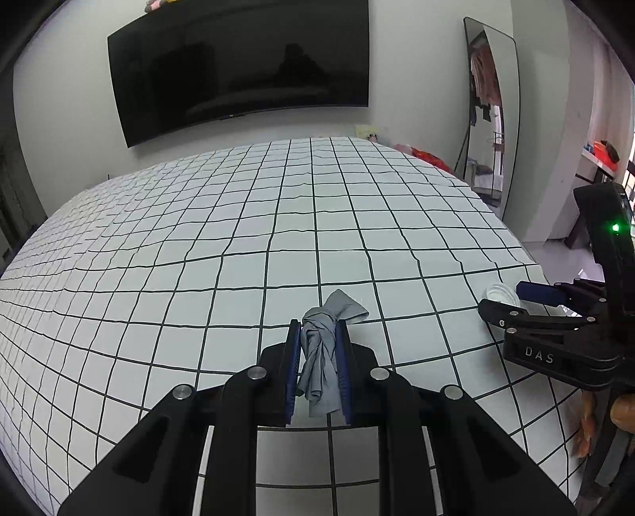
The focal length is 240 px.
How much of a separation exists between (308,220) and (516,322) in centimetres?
23.0

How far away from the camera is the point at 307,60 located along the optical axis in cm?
84.8

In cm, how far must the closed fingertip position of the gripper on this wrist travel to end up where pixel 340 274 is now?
8.8

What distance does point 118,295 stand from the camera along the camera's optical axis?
0.199 m

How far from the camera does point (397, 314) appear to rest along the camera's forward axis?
0.181 meters

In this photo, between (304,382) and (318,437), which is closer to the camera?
(304,382)

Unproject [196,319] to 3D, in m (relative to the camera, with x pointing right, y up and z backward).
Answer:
(-0.102, -0.045, -0.183)

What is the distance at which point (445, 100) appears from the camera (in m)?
0.998

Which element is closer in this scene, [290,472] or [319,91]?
[290,472]

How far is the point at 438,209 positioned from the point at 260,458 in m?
0.325

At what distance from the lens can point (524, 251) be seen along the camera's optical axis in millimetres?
227

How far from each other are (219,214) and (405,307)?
0.249 m

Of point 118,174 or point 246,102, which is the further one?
point 118,174

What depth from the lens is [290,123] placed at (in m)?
1.122

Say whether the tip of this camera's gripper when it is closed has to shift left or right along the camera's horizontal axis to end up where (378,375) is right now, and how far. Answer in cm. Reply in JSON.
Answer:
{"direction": "right", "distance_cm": 2.0}

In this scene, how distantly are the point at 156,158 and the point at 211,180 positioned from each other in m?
1.212

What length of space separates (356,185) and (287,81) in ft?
3.260

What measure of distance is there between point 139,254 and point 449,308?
34.6 centimetres

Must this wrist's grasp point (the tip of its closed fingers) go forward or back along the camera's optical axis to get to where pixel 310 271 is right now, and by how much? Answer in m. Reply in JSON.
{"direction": "forward", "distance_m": 0.086}

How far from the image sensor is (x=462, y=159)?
1168 millimetres

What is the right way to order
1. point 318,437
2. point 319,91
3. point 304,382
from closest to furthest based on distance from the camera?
point 304,382 < point 318,437 < point 319,91

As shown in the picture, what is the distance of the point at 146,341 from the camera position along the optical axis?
164 mm

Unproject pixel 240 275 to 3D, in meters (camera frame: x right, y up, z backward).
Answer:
(-0.071, -0.009, -0.216)

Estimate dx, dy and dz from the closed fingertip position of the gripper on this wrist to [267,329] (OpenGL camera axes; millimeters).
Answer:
(-37, -13, -46)

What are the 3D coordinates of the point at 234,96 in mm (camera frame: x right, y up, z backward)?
(-415, 841, -945)

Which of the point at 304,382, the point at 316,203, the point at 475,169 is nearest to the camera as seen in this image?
the point at 304,382

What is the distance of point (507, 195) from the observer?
1.227 meters
